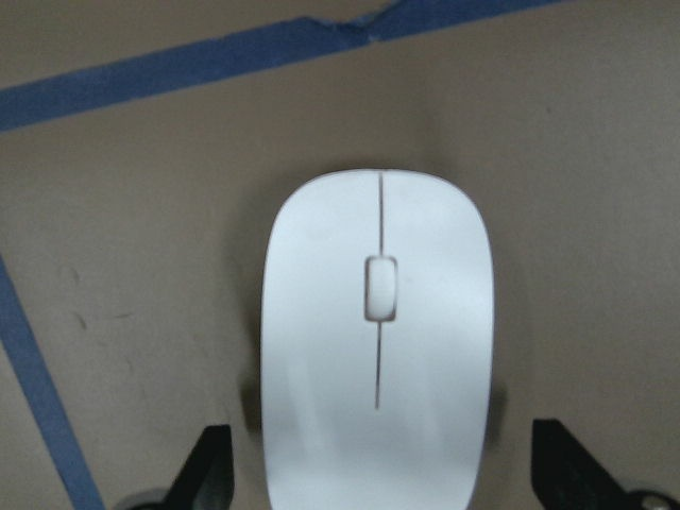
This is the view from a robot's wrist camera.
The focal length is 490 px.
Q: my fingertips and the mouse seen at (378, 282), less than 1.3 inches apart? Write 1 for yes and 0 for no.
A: 0
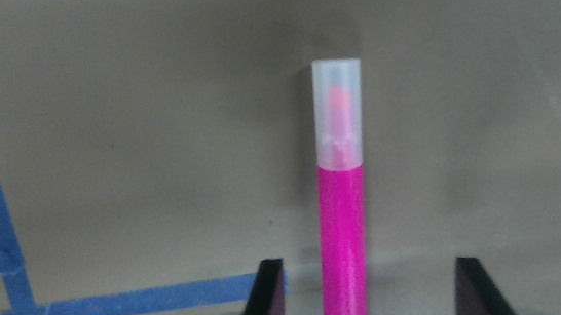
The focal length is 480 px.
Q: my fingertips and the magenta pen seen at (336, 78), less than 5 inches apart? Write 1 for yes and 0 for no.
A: 1
